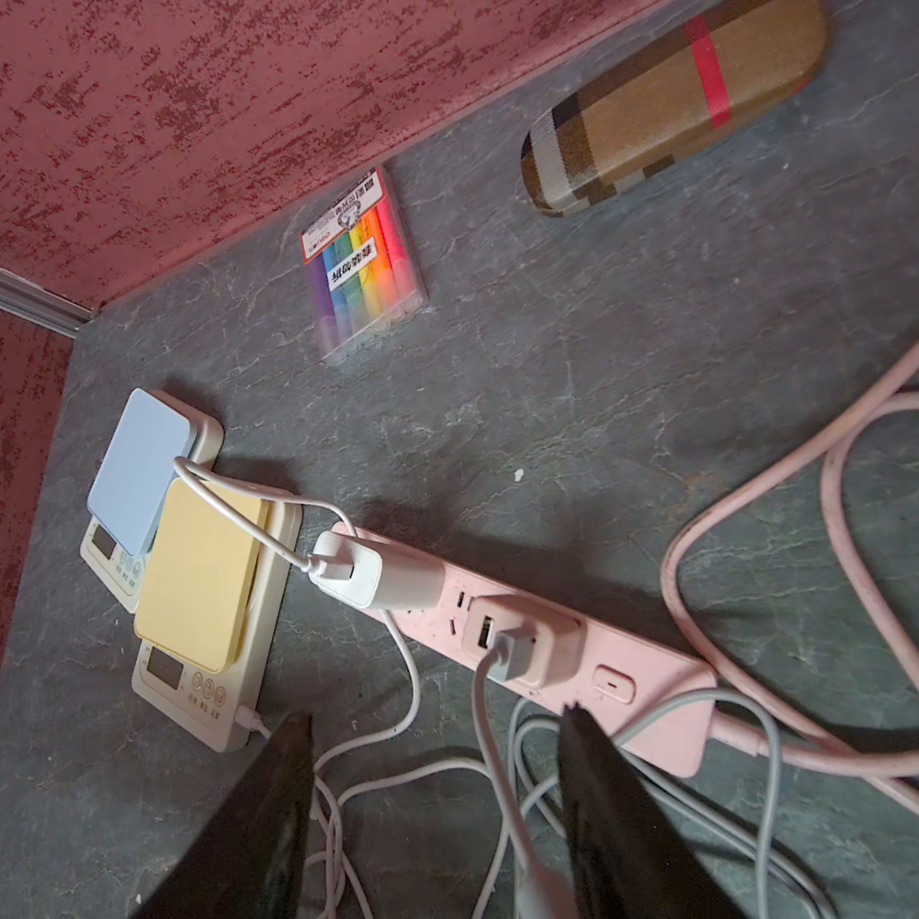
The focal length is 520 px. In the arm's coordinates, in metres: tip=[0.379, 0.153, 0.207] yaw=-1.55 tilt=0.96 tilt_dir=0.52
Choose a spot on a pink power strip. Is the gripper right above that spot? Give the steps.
Pink power strip: pixel (640, 675)
Going straight down, the gripper lands at: (642, 691)
Gap right in the image ≈ 0.000 m
Gap up in the image ≈ 0.006 m
Image right, in the arm's axes = (cos(yaw), sin(yaw)) = (cos(-1.55), sin(-1.55)) = (0.021, -1.000)
Image up, in the arm's axes = (-sin(yaw), cos(yaw)) = (1.000, 0.021)
Move = gap right × image right + gap up × image up = 0.000 × (0.021, -1.000) + 0.006 × (1.000, 0.021) = (0.006, 0.000) m
New position = tip + move = (0.379, 0.153) + (0.006, 0.000) = (0.385, 0.153) m
Length of the move = √(0.006² + 0.000²) = 0.006 m
Lined up (within 0.02 m)? 0.006 < 0.02, so yes
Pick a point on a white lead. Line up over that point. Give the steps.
White lead: pixel (252, 721)
Going straight down, the gripper lands at: (642, 691)
Gap right in the image ≈ -0.260 m
Gap up in the image ≈ -0.030 m
Image right, in the arm's axes = (cos(yaw), sin(yaw)) = (cos(-1.55), sin(-1.55)) = (0.021, -1.000)
Image up, in the arm's axes = (-sin(yaw), cos(yaw)) = (1.000, 0.021)
Move = gap right × image right + gap up × image up = -0.260 × (0.021, -1.000) + (-0.030) × (1.000, 0.021) = (-0.035, 0.259) m
New position = tip + move = (0.379, 0.153) + (-0.035, 0.259) = (0.344, 0.412) m
Length of the move = √((-0.035)² + 0.259²) = 0.261 m
Lined up to begin with (within 0.02 m)? 0.261 ≥ 0.02, so no
